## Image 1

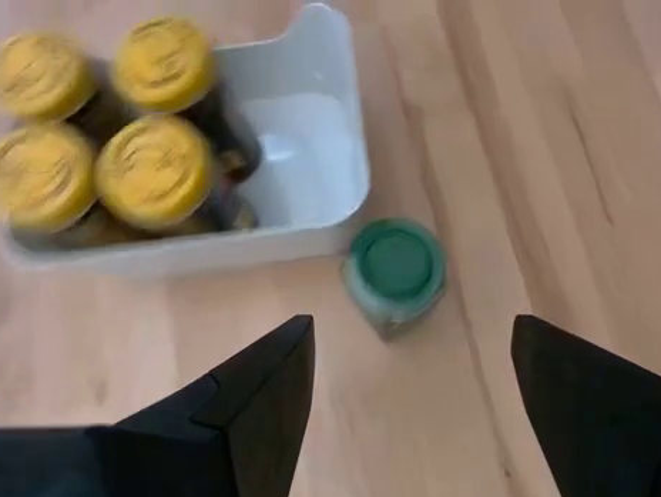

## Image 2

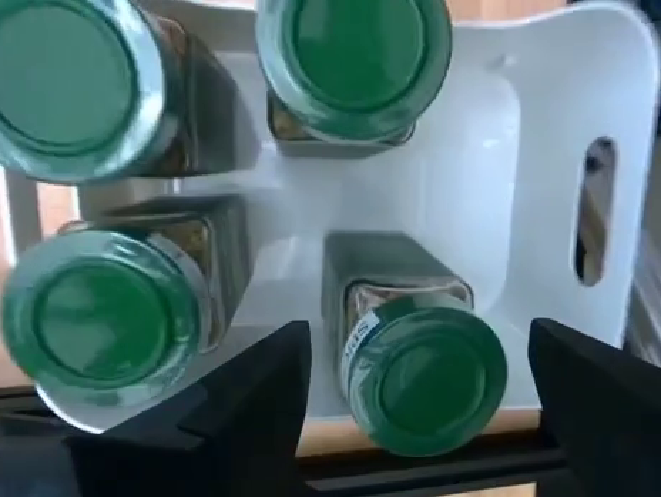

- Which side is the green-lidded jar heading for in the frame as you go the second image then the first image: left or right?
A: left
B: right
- B: right
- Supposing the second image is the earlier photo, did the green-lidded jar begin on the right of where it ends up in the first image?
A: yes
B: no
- B: no
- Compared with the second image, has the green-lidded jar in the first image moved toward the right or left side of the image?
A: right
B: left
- A: right
